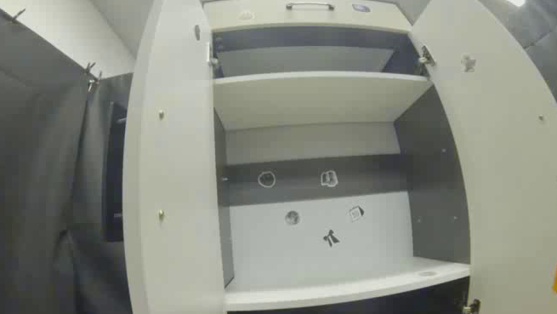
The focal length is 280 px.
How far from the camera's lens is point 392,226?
2.208 ft

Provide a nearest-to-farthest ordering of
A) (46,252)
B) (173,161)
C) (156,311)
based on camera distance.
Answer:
(156,311)
(173,161)
(46,252)

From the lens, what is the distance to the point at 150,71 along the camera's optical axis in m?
0.215

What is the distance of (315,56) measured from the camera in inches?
29.09

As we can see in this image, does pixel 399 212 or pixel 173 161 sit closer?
pixel 173 161

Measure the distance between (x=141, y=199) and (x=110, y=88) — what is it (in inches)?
37.33

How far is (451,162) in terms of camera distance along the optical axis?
502mm

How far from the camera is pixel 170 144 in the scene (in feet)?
0.821

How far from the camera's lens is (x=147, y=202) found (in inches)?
7.08

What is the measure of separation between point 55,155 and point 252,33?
2.545 ft

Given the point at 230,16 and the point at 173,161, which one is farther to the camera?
the point at 230,16

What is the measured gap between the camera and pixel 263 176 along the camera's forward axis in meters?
0.685

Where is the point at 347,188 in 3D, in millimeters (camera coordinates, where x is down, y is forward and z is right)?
(89, 694, 182)

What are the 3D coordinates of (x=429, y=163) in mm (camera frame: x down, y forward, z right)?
(4, 590, 366)

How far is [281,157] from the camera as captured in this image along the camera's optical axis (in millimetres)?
704

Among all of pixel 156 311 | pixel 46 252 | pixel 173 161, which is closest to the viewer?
pixel 156 311

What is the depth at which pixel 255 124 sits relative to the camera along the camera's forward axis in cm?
73.4

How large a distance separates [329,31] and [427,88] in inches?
11.35

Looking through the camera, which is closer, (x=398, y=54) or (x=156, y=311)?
(x=156, y=311)

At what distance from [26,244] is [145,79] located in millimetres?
833

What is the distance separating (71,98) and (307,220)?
1.016 metres

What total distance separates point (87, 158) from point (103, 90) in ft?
1.080

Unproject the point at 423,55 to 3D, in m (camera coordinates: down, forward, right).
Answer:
(-0.297, 0.563, 0.360)
